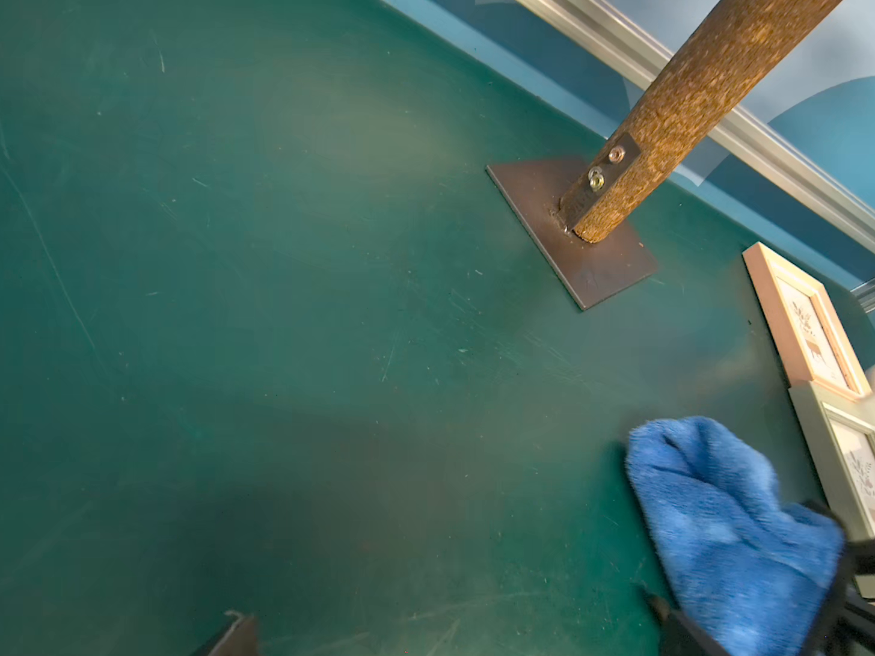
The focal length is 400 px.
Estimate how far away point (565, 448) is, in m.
0.25
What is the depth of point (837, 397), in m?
0.41
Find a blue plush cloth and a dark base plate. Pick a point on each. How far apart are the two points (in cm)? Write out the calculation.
Blue plush cloth: at (748, 554), depth: about 21.6 cm
Dark base plate: at (599, 269), depth: about 33.6 cm
Gap in the image plane: about 17.7 cm
Depth gap = 33.6 - 21.6 = 12.0 cm
Total distance = sqrt(gap in the image plane^2 + depth gap^2) = sqrt(17.7^2 + 12.0^2) = 21.4 cm
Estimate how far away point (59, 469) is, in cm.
14.4
